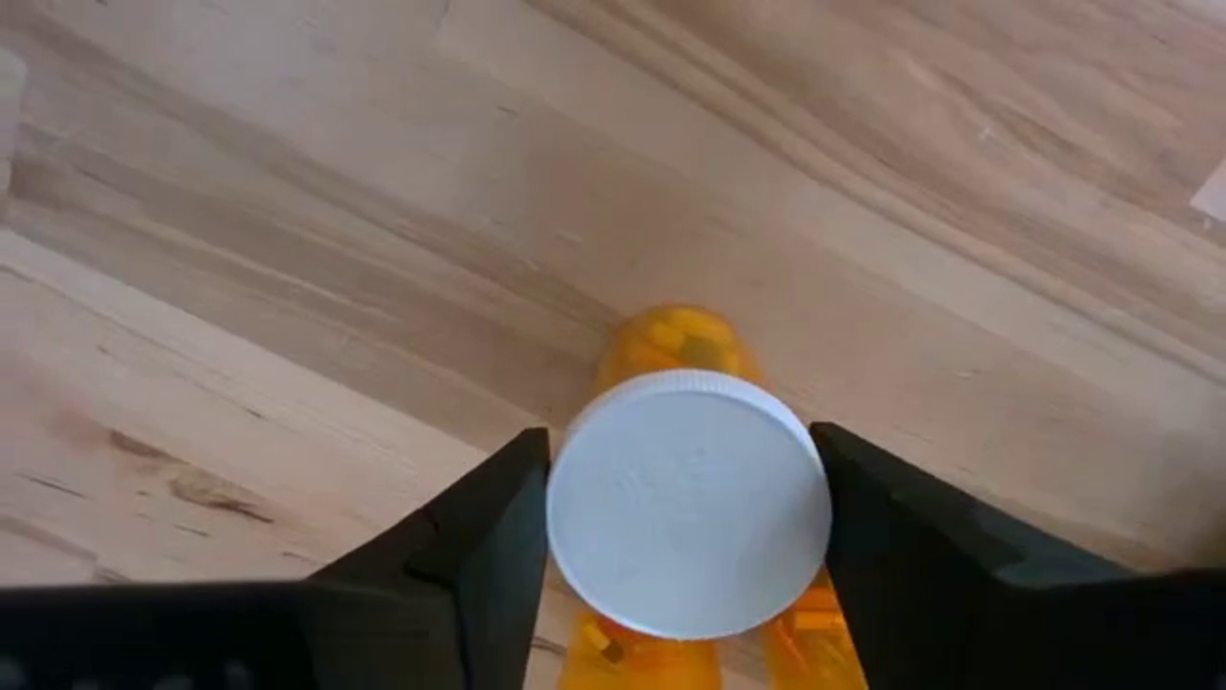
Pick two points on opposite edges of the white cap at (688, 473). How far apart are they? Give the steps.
Real size ~ 4.0 cm
Edges: (688, 370), (688, 639)
Size in the image = 639 - 370 = 269 px
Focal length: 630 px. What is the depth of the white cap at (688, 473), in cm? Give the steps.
Depth = focal length * real size / size in the image = 630 * 4.0 / 269 = 9.4 cm
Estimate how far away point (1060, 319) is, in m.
0.148
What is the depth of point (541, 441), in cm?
9.6
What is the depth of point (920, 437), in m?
0.160
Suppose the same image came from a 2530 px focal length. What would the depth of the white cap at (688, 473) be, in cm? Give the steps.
Depth = focal length * real size / size in the image = 2530 * 4.0 / 269 = 37.6 cm
